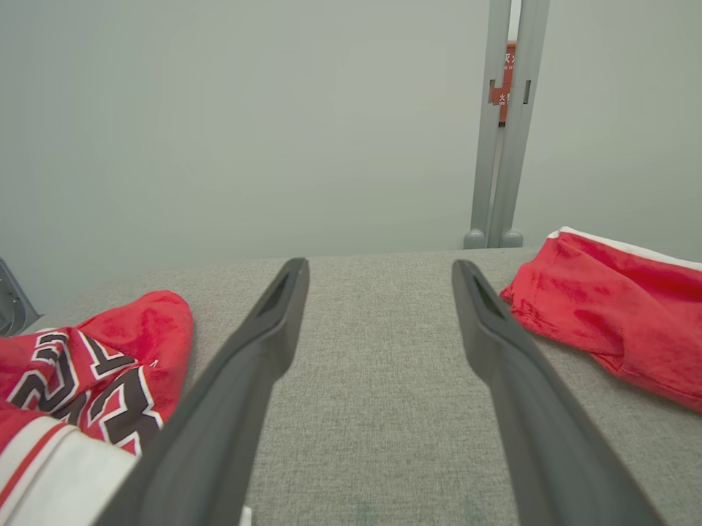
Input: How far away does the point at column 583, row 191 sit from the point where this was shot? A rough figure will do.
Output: 60cm
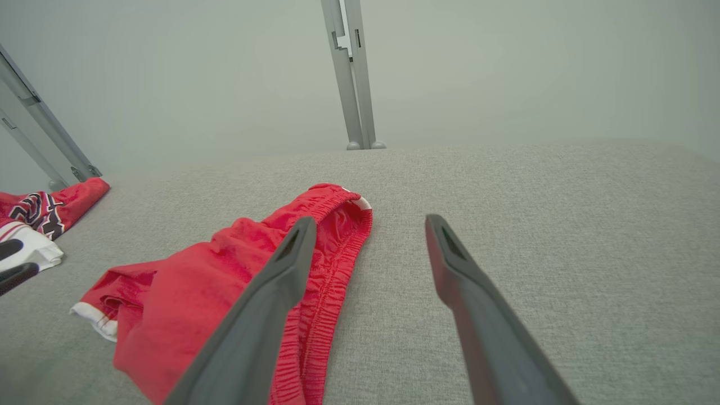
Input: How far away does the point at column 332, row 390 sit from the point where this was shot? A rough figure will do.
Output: 18cm
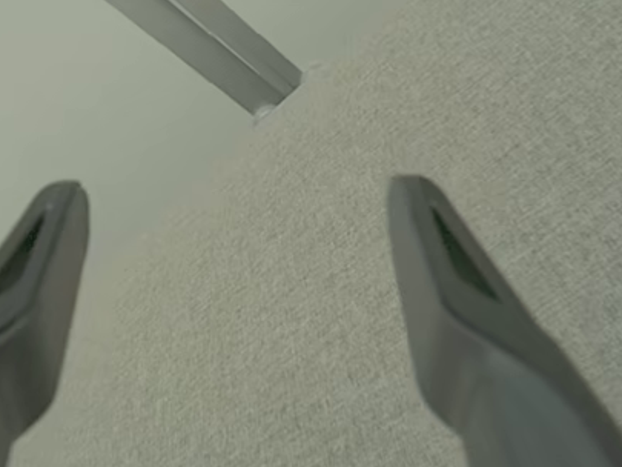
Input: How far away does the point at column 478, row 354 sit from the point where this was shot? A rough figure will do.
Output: 9cm
